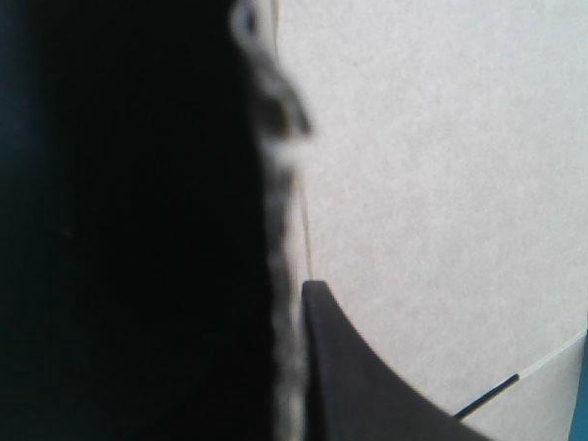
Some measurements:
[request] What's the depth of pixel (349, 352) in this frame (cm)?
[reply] 8.5 cm.
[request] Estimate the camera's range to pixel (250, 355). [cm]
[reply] 8.5 cm.
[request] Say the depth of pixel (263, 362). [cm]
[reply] 8.3 cm.
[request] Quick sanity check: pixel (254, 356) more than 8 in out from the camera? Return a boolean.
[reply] False
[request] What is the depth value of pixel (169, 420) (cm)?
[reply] 6.7 cm.
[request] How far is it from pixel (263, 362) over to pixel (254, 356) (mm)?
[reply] 2 mm.
